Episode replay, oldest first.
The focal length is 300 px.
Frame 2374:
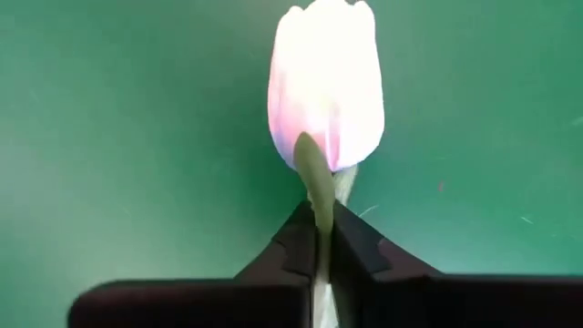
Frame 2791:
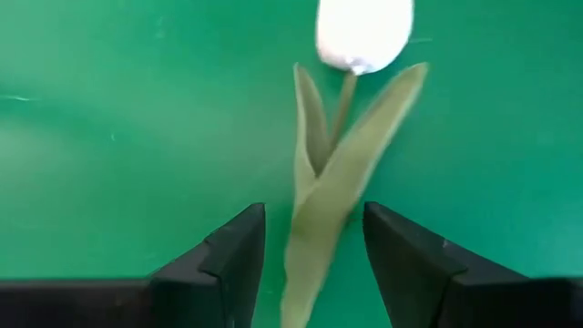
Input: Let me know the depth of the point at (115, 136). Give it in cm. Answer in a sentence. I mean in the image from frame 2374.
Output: In camera coordinates, the point at (115, 136) has a depth of 11 centimeters.
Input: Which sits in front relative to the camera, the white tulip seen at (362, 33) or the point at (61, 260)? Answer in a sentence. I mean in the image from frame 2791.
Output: Of the white tulip seen at (362, 33) and the point at (61, 260), the camera is closer to the white tulip seen at (362, 33).
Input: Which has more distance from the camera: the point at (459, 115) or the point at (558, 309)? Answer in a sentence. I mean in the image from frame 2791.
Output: Checking the point at (558, 309) against the point at (459, 115), the farther from the camera turns out to be the point at (459, 115).
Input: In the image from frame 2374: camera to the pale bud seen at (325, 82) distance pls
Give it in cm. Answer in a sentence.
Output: The distance from the camera to the pale bud seen at (325, 82) comes out to 10 centimeters.
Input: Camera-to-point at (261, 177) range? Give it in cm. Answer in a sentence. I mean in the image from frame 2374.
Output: The distance from the camera to the point at (261, 177) is 11 centimeters.
